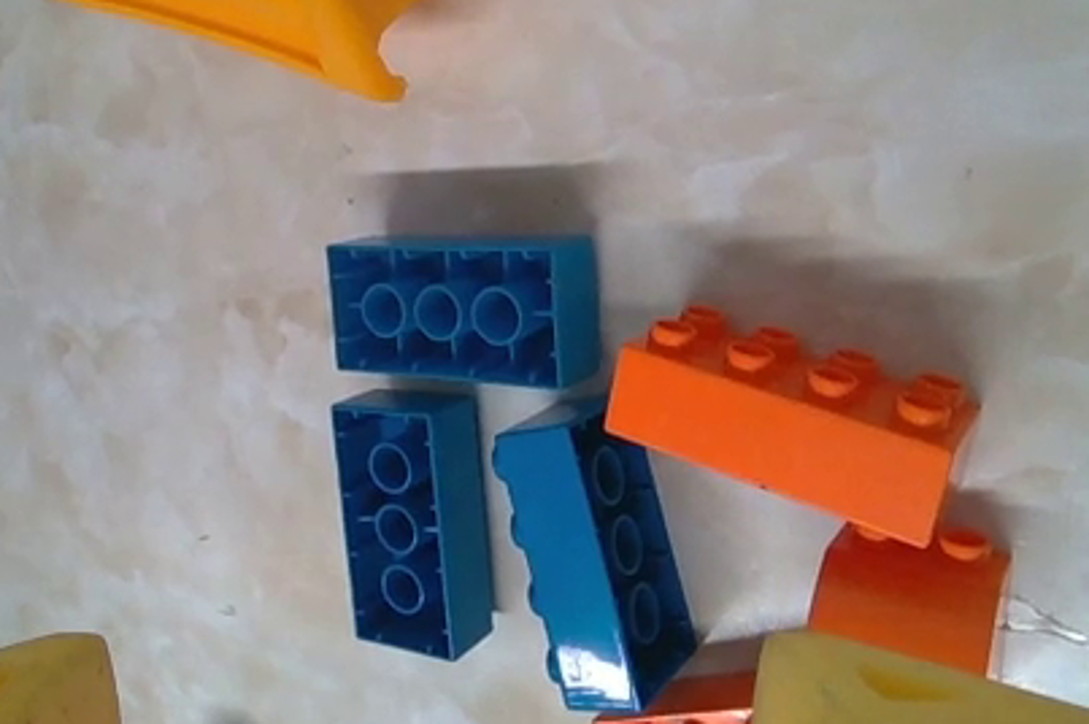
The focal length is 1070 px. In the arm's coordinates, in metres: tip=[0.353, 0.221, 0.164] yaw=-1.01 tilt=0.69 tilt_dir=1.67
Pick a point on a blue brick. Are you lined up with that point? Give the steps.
Blue brick: at (498, 312)
Going straight down, the gripper lands at: (843, 386)
Offset right in the picture ≈ -0.079 m
Offset up in the picture ≈ 0.004 m
Picture right, in the arm's axes = (cos(yaw), sin(yaw)) = (cos(-1.01), sin(-1.01)) = (0.532, -0.847)
Picture up, in the arm's axes = (-sin(yaw), cos(yaw)) = (0.847, 0.532)
Move = offset right · picture right + offset up · picture up = -0.079 · (0.532, -0.847) + 0.004 · (0.847, 0.532) = (-0.039, 0.069) m
New position = tip + move = (0.353, 0.221) + (-0.039, 0.069) = (0.314, 0.290) m
Length of the move = √((-0.039)² + 0.069²) = 0.079 m
Lined up (within 0.02 m)? 0.079 ≥ 0.02, so no
